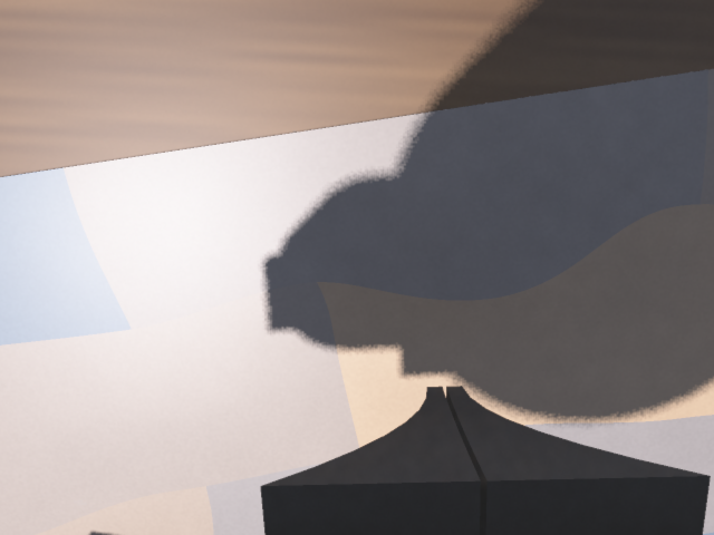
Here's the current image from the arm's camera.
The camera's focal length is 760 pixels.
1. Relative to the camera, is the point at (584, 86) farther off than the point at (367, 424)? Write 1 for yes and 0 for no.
0
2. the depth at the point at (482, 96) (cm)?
12.5 cm
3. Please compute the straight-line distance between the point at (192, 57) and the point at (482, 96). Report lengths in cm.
4.8 cm
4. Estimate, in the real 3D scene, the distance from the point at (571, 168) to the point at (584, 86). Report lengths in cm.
1.4 cm
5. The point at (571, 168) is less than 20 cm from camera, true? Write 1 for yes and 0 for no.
1
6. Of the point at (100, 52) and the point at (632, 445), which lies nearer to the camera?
The point at (100, 52)
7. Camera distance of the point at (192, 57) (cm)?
12.3 cm
